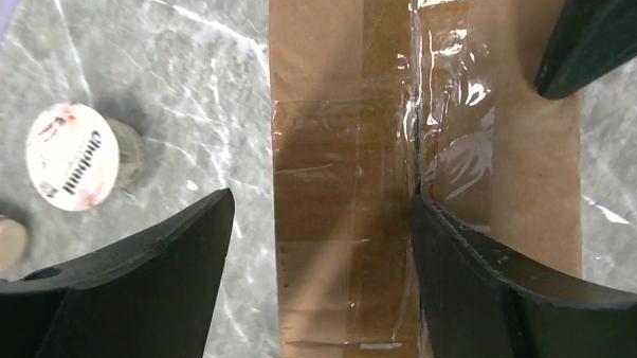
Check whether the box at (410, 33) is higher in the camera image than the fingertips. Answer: yes
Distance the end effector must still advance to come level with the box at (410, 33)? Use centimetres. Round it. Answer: 4 centimetres
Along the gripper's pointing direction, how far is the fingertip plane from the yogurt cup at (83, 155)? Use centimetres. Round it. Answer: 14 centimetres
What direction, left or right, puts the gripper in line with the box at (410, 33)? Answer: right
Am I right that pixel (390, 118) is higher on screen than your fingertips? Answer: yes
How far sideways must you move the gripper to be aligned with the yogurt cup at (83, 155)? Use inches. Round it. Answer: left by 9 inches
